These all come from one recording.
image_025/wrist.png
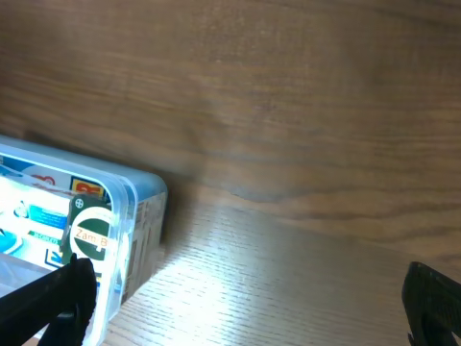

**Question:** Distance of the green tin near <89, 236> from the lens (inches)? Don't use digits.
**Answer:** eleven inches

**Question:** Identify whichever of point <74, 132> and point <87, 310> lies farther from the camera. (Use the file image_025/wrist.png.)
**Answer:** point <74, 132>

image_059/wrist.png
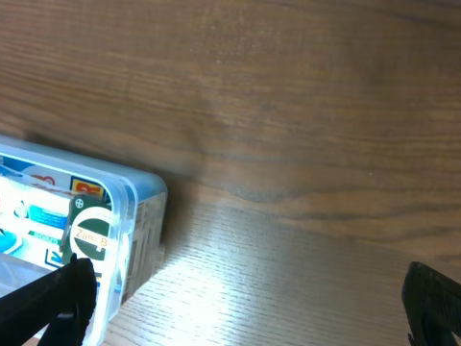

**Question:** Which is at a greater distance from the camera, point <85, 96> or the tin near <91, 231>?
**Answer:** point <85, 96>

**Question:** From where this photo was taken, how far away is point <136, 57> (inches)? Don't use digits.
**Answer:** twelve inches

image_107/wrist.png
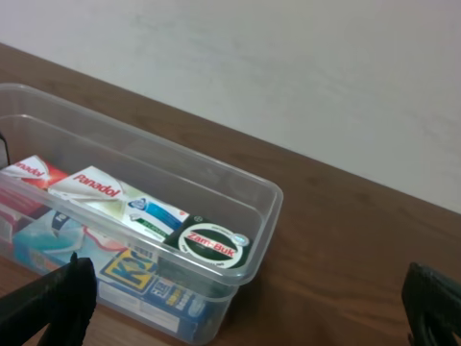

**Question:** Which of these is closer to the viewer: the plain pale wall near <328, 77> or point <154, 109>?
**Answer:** the plain pale wall near <328, 77>

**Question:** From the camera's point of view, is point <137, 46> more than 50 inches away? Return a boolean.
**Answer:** false

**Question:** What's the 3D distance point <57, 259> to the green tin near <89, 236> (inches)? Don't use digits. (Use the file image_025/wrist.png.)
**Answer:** three inches

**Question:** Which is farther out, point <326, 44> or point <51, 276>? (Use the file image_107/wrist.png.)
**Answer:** point <326, 44>

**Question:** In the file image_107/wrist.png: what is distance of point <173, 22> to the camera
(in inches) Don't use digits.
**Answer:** twenty-three inches

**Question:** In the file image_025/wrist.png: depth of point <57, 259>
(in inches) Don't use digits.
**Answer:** twelve inches

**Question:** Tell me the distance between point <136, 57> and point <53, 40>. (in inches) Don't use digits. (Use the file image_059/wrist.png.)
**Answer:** four inches

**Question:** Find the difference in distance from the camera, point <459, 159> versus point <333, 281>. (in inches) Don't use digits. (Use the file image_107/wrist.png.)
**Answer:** seven inches

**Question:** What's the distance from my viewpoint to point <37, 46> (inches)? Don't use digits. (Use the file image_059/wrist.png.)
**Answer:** fourteen inches

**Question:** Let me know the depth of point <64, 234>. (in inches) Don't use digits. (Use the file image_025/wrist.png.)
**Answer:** eleven inches

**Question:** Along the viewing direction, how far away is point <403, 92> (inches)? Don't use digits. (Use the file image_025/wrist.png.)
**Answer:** ten inches

